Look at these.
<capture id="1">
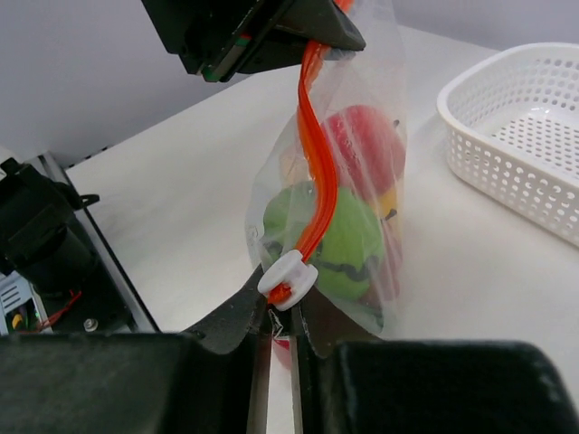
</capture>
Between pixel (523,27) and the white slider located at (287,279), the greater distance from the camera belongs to pixel (523,27).
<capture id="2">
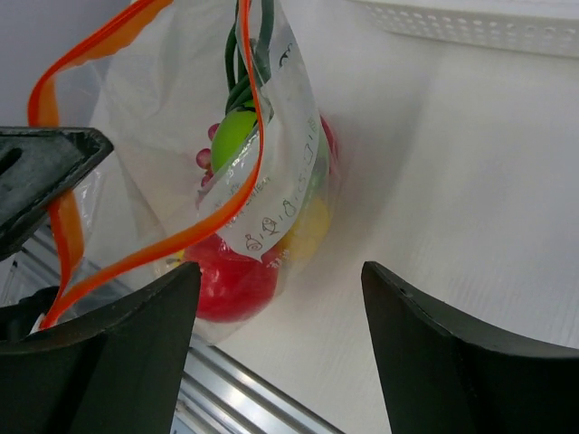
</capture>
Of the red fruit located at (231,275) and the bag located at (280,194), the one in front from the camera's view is the bag.
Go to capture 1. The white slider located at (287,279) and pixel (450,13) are 76.9 centimeters apart.
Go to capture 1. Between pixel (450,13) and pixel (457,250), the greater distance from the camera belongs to pixel (450,13).
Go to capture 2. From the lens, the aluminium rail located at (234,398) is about 37.0 centimeters away.
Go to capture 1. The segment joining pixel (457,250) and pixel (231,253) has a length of 24.1 centimeters.
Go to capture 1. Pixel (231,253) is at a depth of 39.9 centimeters.
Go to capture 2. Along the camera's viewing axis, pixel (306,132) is 19.7 centimeters out.
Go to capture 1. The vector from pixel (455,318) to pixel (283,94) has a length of 46.1 centimeters.
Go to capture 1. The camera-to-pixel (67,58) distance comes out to 54.8 centimeters.
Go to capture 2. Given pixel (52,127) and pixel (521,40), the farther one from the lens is pixel (521,40).
